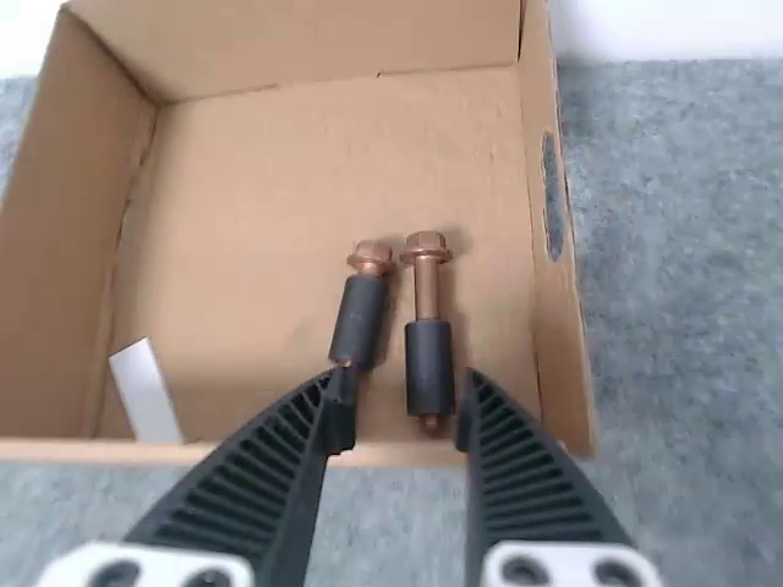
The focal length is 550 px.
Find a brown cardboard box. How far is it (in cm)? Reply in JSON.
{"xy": [87, 208], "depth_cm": 23.3}
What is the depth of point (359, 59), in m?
0.250
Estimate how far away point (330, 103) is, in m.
0.260
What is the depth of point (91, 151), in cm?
23.6
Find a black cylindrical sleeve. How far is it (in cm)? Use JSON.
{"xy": [428, 355], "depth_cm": 20.3}
